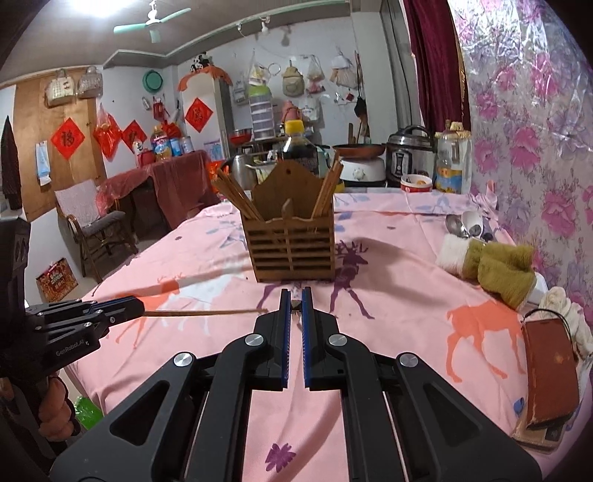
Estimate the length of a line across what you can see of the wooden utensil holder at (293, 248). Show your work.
Real span ≈ 14.3 cm
Edge pixels: (249, 251), (334, 242)
Apparent span = √((334 − 249)² + (251 − 242)²) = 85 px
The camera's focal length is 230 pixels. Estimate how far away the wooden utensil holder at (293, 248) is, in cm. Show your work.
Distance = focal length × real span ÷ apparent span = 230 × 14.3 ÷ 85 = 38.7 cm
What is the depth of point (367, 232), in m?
0.511
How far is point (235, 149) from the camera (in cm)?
251.4
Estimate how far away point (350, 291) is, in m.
0.341
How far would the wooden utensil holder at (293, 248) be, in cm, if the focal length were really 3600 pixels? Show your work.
Distance = focal length × real span ÷ apparent span = 3600 × 14.3 ÷ 85 = 605.6 cm
